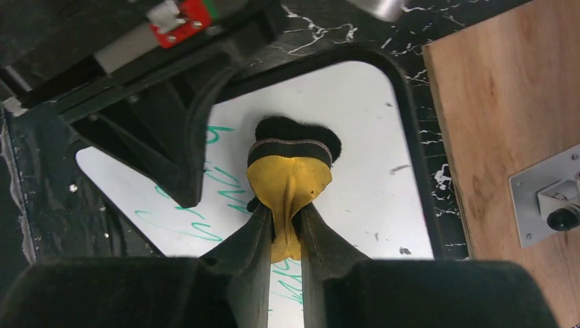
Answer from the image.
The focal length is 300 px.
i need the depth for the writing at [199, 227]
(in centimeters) 20.0 centimeters
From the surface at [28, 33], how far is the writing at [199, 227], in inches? 8.1 inches
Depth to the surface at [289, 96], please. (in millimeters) 126 millimeters
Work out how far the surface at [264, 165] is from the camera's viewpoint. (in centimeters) 12.0 centimeters
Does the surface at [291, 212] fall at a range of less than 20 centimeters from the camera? Yes
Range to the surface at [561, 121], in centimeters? 33.1 centimeters
